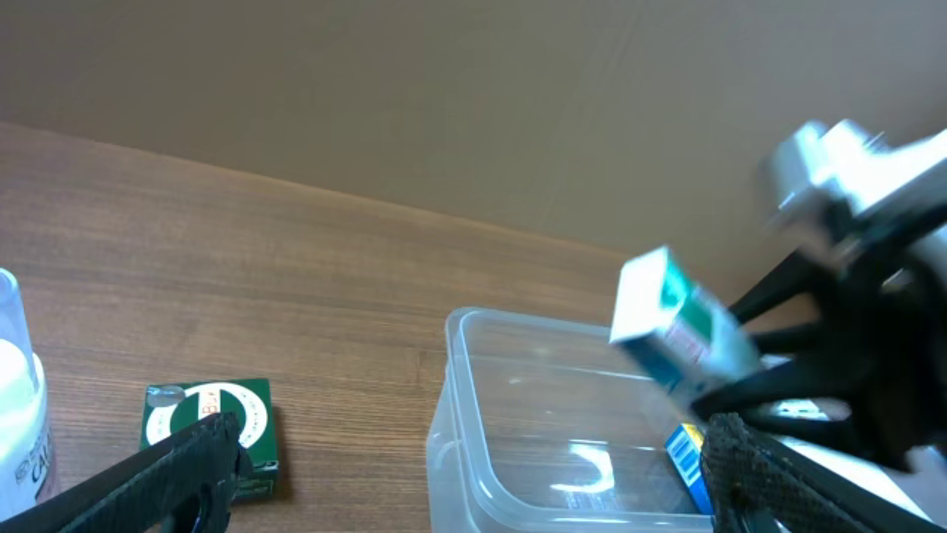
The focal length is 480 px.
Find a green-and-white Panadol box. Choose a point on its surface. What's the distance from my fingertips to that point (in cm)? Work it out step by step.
Where the fingertips would meet: pixel (470, 437), depth ~ 9.5 cm
Green-and-white Panadol box: pixel (678, 332), depth ~ 20.3 cm
Forward = object depth - fingertip depth = 20.3 - 9.5 = 10.8 cm
Right of the fingertips ~ 8.7 cm
Down from the fingertips ~ -0.6 cm
Straight-line distance = sqrt(forward**2 + right**2 + down**2) = sqrt(10.8**2 + 8.7**2 + (-0.6)**2) = 13.9 cm
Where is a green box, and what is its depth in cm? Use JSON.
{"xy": [185, 404], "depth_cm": 25.5}
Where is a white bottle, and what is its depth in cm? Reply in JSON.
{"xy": [27, 473], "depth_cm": 15.4}
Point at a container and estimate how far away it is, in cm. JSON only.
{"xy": [557, 419], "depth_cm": 34.9}
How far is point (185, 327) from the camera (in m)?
0.33
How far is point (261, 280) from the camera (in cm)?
40.2
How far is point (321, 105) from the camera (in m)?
0.53
